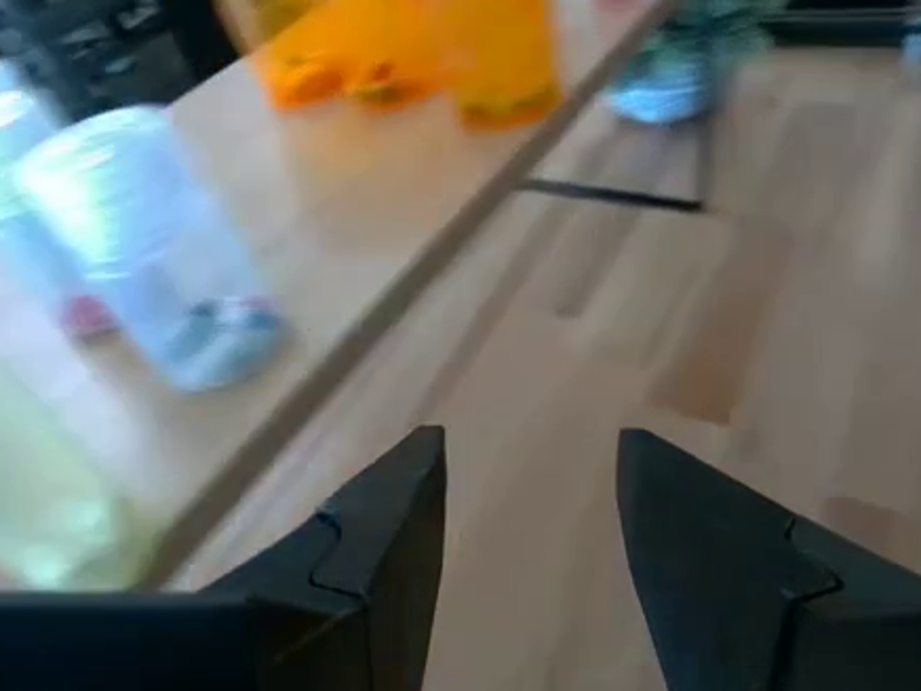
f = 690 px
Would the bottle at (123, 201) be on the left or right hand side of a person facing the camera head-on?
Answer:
right
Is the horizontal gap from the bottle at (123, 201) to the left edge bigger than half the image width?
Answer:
no
